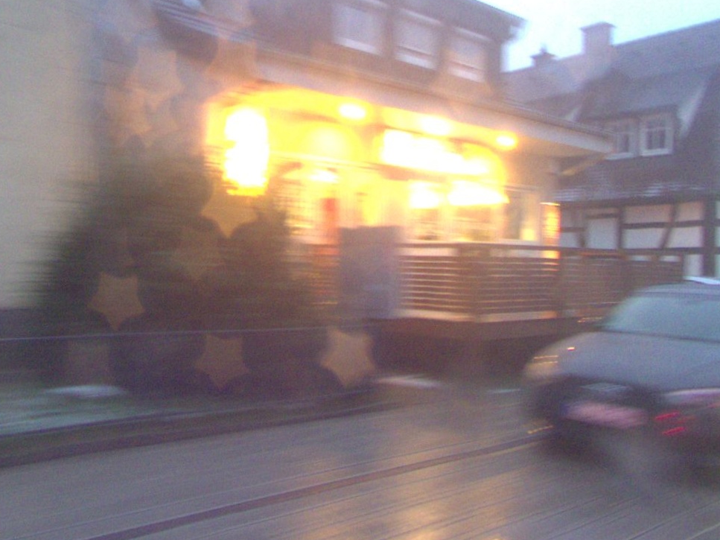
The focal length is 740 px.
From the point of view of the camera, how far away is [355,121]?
488 inches

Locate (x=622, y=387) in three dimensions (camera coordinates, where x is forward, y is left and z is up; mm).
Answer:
(6032, -1980, -873)

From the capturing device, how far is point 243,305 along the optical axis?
24.2 ft

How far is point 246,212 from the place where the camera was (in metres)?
7.90

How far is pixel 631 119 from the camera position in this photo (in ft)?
72.9

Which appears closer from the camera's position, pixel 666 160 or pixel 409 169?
pixel 409 169

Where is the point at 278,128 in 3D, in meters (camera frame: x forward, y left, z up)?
(11.25, 1.27, 2.08)

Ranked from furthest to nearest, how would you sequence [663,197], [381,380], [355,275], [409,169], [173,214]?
[663,197] → [409,169] → [381,380] → [355,275] → [173,214]

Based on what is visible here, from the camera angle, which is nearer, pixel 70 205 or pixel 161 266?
pixel 161 266

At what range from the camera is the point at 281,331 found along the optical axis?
288 inches

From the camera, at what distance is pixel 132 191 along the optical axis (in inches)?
293

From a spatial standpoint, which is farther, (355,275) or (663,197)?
(663,197)

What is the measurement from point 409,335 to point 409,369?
1195mm

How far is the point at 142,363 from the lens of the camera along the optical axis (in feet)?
22.7

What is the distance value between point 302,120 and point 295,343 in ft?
16.5

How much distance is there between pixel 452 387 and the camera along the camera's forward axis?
368 inches

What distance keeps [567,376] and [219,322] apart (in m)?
3.18

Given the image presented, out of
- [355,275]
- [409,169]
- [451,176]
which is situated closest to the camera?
[355,275]

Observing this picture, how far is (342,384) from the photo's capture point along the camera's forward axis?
25.8ft

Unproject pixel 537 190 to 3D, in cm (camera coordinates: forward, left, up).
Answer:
(1636, -367, 162)

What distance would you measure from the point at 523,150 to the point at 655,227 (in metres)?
6.75

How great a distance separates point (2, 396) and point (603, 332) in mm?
5357

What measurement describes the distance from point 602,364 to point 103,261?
4.75 m
